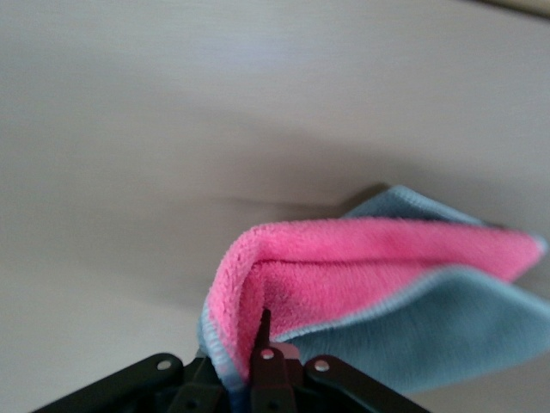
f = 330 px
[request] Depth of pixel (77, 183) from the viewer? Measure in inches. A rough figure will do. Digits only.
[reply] 8
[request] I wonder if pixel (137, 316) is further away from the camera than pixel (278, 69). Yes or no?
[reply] yes
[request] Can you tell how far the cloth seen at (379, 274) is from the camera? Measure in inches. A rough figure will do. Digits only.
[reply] 6
